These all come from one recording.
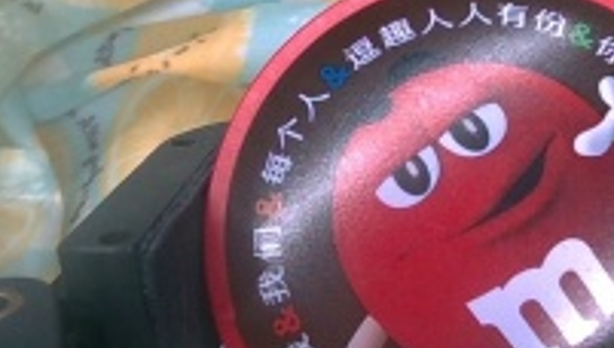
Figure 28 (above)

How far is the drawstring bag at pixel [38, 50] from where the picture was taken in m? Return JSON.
{"estimate_m": 0.195}

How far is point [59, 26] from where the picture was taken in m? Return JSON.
{"estimate_m": 0.191}

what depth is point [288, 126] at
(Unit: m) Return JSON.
{"estimate_m": 0.086}

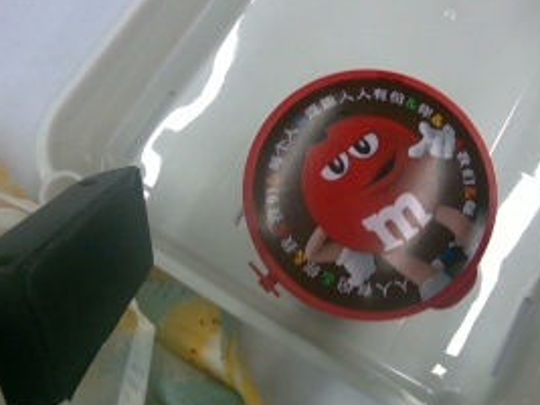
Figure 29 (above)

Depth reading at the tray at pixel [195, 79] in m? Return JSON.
{"estimate_m": 0.198}

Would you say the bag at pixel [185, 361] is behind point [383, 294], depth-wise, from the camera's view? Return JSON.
{"estimate": true}

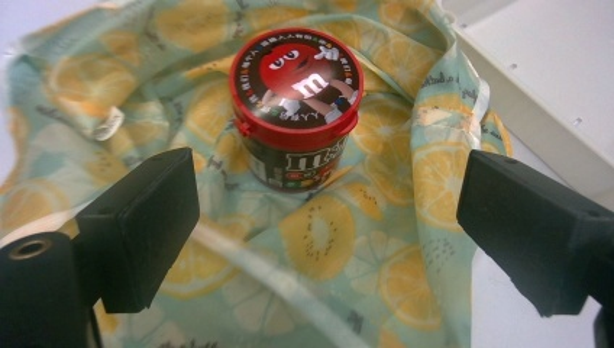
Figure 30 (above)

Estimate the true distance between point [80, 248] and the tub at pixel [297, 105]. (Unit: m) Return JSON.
{"estimate_m": 0.098}

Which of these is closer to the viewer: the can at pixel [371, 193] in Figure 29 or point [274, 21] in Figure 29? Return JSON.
{"estimate": "can at pixel [371, 193] in Figure 29"}

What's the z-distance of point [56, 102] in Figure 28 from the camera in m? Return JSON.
{"estimate_m": 0.199}

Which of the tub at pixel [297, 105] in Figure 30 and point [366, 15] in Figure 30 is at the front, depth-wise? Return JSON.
{"estimate": "tub at pixel [297, 105] in Figure 30"}

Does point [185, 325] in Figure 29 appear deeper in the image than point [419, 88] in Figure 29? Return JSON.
{"estimate": true}

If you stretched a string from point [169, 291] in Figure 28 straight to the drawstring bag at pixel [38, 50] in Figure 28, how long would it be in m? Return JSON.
{"estimate_m": 0.137}

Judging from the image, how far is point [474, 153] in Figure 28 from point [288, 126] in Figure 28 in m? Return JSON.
{"estimate_m": 0.024}

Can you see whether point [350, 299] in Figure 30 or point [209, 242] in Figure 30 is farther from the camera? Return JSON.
{"estimate": "point [350, 299] in Figure 30"}

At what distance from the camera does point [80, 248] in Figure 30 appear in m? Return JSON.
{"estimate_m": 0.063}

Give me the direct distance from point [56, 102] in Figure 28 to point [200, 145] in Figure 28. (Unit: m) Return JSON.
{"estimate_m": 0.113}

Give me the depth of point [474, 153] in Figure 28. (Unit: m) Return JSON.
{"estimate_m": 0.081}

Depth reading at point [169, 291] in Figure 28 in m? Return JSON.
{"estimate_m": 0.079}

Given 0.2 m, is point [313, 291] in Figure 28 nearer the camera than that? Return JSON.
{"estimate": true}

